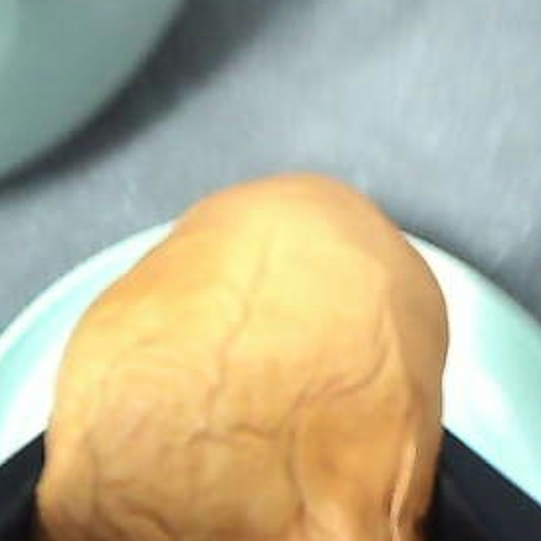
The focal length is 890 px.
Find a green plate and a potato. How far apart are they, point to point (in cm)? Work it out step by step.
Green plate: at (522, 405), depth ~ 26.0 cm
Potato: at (244, 440), depth ~ 9.1 cm
Gap across the image ~ 8.7 cm
Depth gap = 26.0 - 9.1 = 16.9 cm
Total distance = sqrt(gap across the image**2 + depth gap**2) = sqrt(8.7**2 + 16.9**2) = 19.0 cm
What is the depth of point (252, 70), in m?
0.314
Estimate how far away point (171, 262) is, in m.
0.102
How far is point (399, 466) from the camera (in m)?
0.094
